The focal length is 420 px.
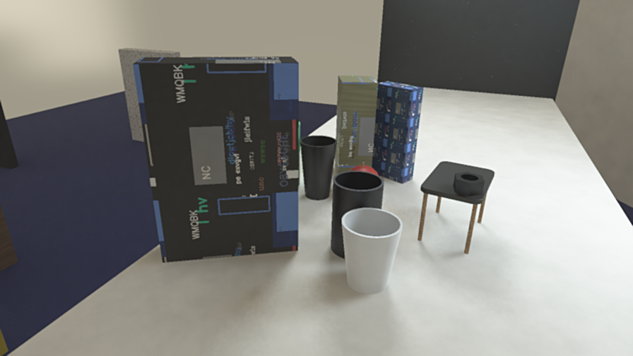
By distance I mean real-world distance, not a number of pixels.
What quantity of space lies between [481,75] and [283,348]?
1.584m

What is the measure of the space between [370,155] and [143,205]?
2.277 metres

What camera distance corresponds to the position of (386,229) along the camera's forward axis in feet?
1.832

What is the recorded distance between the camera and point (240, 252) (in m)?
0.611

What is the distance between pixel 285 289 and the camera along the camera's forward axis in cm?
54.5

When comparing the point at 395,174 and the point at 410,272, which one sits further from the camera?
the point at 395,174

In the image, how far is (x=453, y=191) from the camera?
609mm

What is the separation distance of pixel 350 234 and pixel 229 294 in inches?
6.81

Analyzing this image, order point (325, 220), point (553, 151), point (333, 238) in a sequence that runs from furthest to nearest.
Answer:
point (553, 151), point (325, 220), point (333, 238)

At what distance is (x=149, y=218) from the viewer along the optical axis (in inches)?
101.93

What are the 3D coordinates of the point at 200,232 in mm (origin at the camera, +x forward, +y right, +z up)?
(586, -163, -77)

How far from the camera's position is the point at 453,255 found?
0.626 metres

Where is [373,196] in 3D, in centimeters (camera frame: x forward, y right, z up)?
(57.2, 7.8, -2.5)

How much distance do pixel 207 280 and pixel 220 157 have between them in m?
0.165

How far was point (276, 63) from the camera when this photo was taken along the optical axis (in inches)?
20.28

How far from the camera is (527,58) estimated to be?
64.82 inches

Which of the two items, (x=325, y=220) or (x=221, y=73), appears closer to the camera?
(x=221, y=73)
